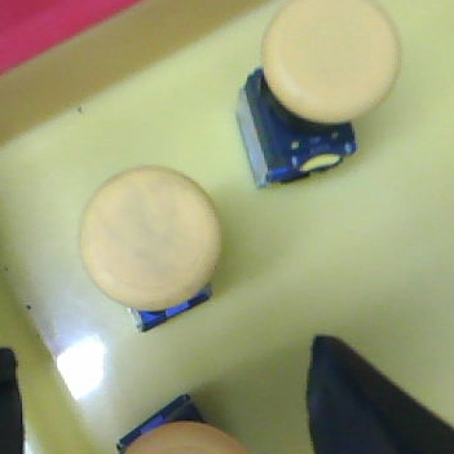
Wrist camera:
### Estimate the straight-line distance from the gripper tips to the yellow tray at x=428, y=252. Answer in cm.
16.2 cm

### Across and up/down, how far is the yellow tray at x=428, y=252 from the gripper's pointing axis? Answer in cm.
9.8 cm to the right, then 2.7 cm down

